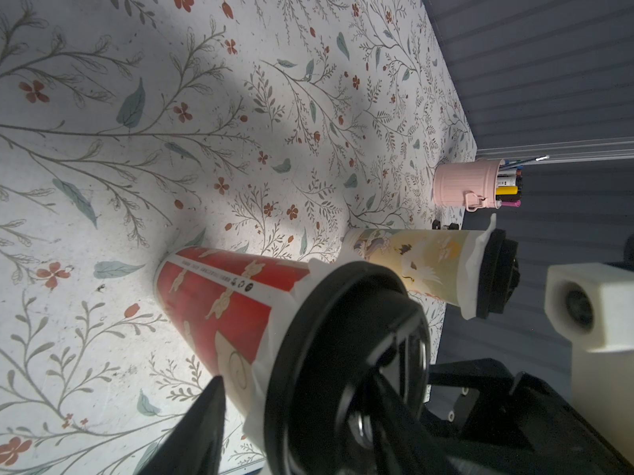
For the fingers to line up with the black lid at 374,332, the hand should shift 27 mm right.
